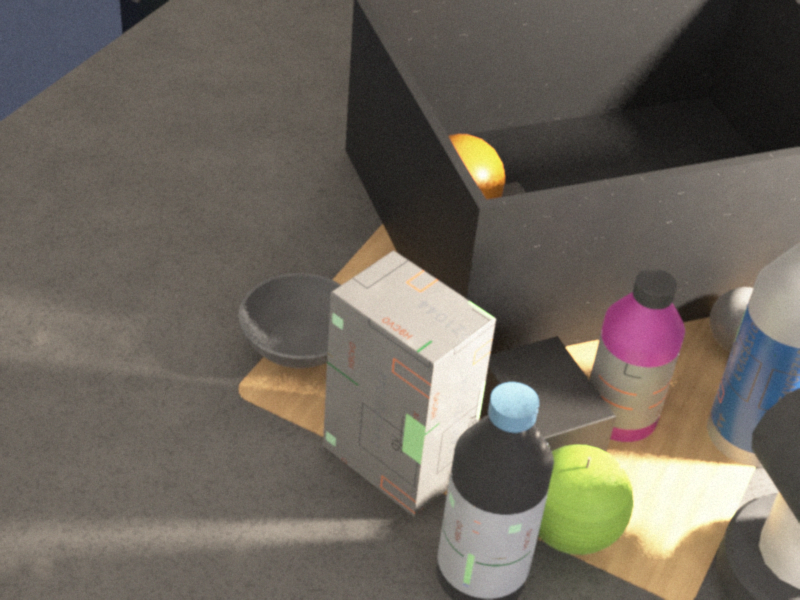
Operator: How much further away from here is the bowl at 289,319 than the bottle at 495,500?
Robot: It's 26.8 cm deeper.
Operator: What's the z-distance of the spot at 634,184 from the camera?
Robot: Depth: 102.7 cm.
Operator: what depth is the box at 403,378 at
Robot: Depth: 91.6 cm.
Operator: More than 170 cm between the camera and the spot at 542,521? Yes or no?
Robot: no
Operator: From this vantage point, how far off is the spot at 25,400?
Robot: It's about 105.1 cm away.
